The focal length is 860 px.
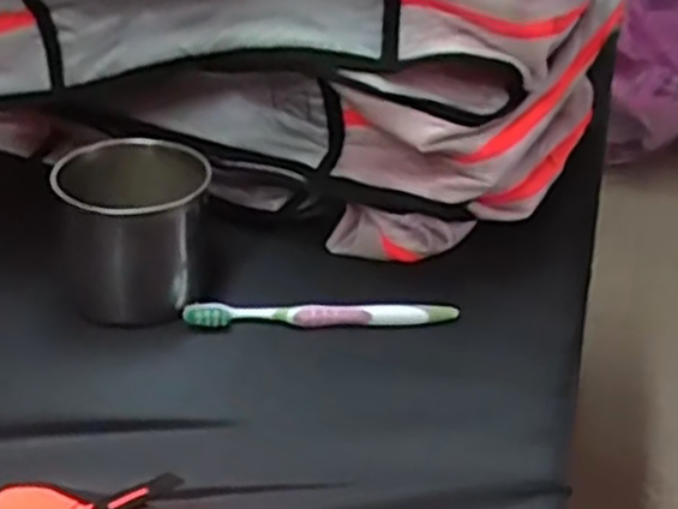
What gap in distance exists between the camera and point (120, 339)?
0.58 meters

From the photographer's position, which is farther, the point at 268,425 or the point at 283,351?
the point at 283,351

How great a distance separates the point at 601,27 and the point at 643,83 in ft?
6.95

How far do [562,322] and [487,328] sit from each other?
0.07 metres

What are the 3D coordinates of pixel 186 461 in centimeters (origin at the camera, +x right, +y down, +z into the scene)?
(-8.5, 11.5, 47.9)

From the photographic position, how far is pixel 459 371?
57.1cm

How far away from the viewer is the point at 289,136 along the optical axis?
25.74 inches

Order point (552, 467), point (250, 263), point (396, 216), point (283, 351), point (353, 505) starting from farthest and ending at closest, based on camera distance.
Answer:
point (250, 263) → point (396, 216) → point (283, 351) → point (552, 467) → point (353, 505)

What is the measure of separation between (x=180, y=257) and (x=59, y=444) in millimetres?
153

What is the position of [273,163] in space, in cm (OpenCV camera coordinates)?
(-5.0, -6.9, 65.8)

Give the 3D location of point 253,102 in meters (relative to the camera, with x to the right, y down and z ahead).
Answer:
(-0.064, -0.114, 0.647)

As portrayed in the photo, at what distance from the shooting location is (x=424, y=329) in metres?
0.60

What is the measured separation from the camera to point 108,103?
2.175 ft

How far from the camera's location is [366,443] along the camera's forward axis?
1.628 feet

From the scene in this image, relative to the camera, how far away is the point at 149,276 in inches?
22.72

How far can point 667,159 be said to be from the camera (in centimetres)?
278.0

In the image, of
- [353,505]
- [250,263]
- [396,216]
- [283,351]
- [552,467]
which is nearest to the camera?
[353,505]

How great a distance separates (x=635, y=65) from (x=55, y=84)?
2368mm

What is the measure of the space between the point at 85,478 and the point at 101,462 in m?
0.01

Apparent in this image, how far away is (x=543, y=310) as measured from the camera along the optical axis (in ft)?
2.14

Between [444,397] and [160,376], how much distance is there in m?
0.18

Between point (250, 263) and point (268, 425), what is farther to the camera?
point (250, 263)
